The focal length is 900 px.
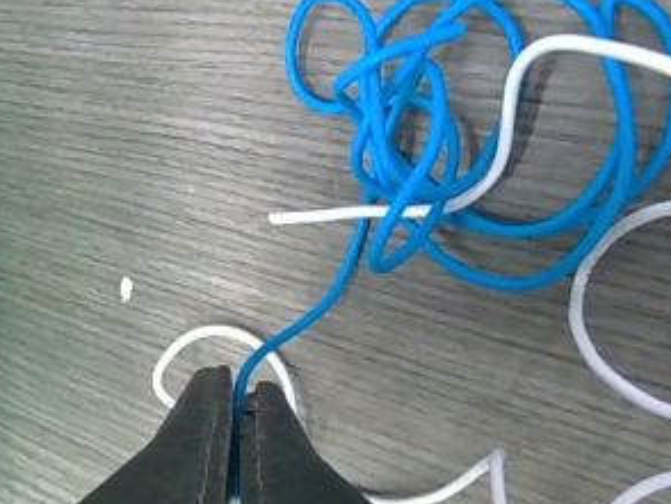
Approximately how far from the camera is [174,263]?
0.181m

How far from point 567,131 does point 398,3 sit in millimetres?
33

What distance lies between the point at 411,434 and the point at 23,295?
0.105 meters

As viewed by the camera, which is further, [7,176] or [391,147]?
[7,176]

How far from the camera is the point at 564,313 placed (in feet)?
0.458

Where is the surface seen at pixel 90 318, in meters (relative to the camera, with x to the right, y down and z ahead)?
(-0.056, 0.015, 0.198)

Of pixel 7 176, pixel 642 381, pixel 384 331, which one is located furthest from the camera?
pixel 7 176

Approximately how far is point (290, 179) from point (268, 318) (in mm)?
28

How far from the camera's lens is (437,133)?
0.442ft

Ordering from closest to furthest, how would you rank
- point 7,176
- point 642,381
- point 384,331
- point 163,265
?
point 642,381, point 384,331, point 163,265, point 7,176

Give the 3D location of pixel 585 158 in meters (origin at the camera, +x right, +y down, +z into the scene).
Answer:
(0.036, -0.013, 0.134)

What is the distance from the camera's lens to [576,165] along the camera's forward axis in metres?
0.135

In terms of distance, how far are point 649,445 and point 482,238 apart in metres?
0.040

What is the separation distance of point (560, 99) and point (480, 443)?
0.057 m

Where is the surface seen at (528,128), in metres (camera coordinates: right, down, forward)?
(0.029, -0.018, 0.138)

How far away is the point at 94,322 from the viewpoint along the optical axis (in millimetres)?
198

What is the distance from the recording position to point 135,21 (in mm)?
175

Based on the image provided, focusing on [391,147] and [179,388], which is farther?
[179,388]

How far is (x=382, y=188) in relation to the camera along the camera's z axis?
5.74 inches

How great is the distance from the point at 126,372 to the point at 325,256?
6.2cm

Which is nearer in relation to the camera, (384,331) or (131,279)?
(384,331)

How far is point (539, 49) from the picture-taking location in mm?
128

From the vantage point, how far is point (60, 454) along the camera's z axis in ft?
0.700
